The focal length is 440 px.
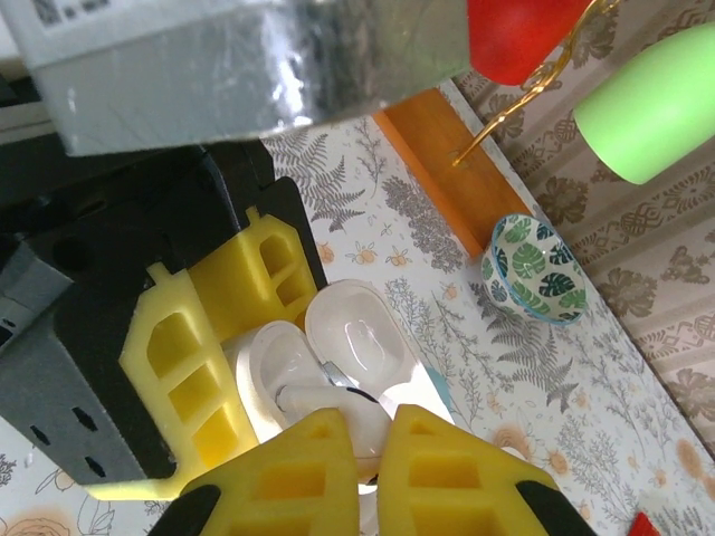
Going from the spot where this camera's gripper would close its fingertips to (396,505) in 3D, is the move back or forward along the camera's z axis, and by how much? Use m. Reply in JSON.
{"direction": "back", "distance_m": 0.036}

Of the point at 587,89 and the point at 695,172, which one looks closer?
the point at 695,172

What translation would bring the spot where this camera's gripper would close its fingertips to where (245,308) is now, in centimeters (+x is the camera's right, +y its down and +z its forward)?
(-3.0, -2.5, 1.5)

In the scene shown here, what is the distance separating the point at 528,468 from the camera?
6.6 centimetres

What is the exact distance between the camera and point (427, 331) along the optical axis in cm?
39.7

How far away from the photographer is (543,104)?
56.1cm

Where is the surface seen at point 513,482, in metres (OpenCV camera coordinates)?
(0.022, 0.031, 0.062)

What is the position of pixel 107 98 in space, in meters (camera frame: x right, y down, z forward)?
(-0.024, -0.016, 0.041)

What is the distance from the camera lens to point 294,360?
0.347 ft

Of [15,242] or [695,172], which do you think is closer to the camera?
[15,242]

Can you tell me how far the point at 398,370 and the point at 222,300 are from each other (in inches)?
1.90

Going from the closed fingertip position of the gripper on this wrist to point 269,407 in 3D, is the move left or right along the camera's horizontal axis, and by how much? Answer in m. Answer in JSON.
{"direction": "left", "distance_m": 0.021}

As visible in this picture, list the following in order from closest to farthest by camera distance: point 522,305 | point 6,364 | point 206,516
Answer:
1. point 206,516
2. point 6,364
3. point 522,305

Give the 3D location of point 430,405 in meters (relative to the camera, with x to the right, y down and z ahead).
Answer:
(0.019, 0.037, 0.115)

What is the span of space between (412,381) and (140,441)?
0.212ft

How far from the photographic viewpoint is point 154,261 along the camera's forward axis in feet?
0.261

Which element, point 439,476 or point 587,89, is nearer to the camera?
point 439,476

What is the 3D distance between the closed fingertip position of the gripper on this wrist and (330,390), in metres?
0.012

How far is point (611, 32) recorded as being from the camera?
19.11 inches

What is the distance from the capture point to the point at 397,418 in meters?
0.085

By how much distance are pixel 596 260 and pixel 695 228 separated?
0.114 meters

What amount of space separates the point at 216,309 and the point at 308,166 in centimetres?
32.8

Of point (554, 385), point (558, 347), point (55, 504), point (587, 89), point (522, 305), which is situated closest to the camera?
point (55, 504)

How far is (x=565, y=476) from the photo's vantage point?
0.396 metres

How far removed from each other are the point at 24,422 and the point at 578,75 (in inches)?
23.84

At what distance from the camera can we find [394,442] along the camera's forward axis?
0.246 ft

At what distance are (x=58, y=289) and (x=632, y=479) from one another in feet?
1.732
